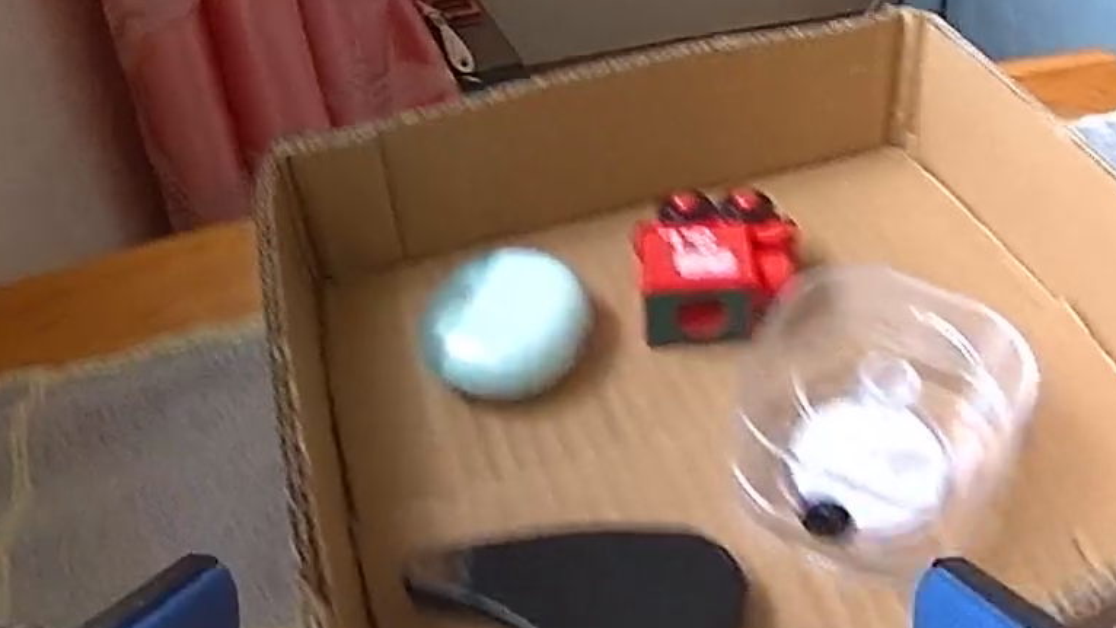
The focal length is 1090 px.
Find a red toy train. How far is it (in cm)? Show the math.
Pixel: (710, 264)
Endpoints: (636, 273), (802, 259)
Span in pixels = √((802 − 636)² + (273 − 259)²) = 167 px
Physical span ≈ 5.5 cm
Distance from the camera = focal length × physical span / span in pixels = 1090 × 5.5 / 167 = 35.9 cm
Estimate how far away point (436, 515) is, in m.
0.305
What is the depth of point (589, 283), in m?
0.379
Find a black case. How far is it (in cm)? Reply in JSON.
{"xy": [592, 596], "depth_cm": 26.4}
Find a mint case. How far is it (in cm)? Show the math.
Pixel: (503, 322)
Endpoints: (420, 324), (592, 324)
Span in pixels = 592 − 420 = 172 px
Physical span ≈ 5.3 cm
Distance from the camera = focal length × physical span / span in pixels = 1090 × 5.3 / 172 = 33.6 cm
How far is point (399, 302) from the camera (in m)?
0.378
